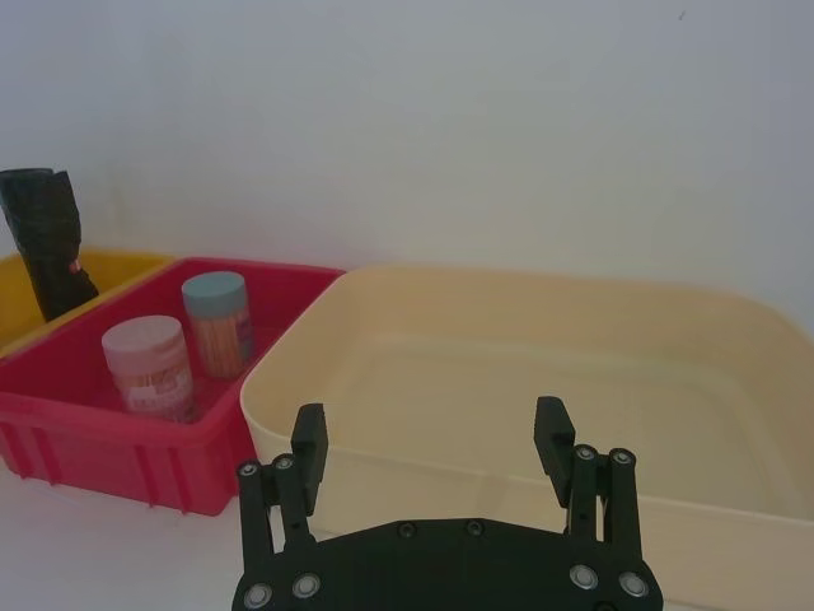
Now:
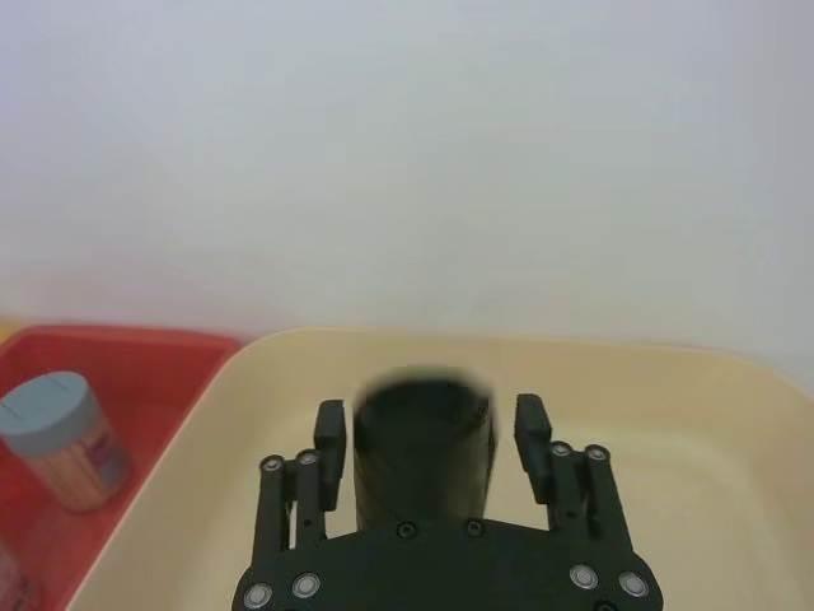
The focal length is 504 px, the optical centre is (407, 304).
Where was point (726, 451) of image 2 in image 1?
[723, 374]
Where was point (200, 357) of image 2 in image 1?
[315, 281]
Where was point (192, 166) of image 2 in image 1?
[333, 136]
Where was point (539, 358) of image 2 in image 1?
[573, 291]
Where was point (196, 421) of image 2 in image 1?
[320, 305]
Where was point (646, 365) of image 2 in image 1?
[656, 300]
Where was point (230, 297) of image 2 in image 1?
[341, 240]
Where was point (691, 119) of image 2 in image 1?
[681, 107]
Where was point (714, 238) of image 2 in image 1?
[703, 197]
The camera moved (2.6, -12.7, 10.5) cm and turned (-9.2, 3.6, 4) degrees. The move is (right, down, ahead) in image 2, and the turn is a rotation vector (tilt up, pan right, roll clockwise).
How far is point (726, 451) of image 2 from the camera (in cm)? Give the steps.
Same point in image 1: (723, 374)
Lens distortion: small
Corrected for the turn = (723, 374) rotated by (9.2, -3.6, -4) degrees = (680, 271)
Parallax in y = 271 − 451 = -180 px
Pixels from centre = 271 − 304 = -33 px
Depth = (focal length × move down − pixels from centre × move ahead) ÷ parallax = (504 × (-12.7) − (-33) × 10.5) ÷ (-180) = (-6400.8 − (-346.5)) ÷ (-180) = -6054.3 ÷ (-180) = 33.6 cm
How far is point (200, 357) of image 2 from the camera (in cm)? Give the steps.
Same point in image 1: (315, 281)
Lens distortion: small
Corrected for the turn = (315, 281) rotated by (9.2, -3.6, -4) degrees = (275, 206)
Parallax in y = 206 − 357 = -151 px
Pixels from centre = 206 − 304 = -98 px
Depth = (focal length × move down − pixels from centre × move ahead) ÷ parallax = (504 × (-12.7) − (-98) × 10.5) ÷ (-151) = (-6400.8 − (-1029)) ÷ (-151) = -5371.8 ÷ (-151) = 35.6 cm
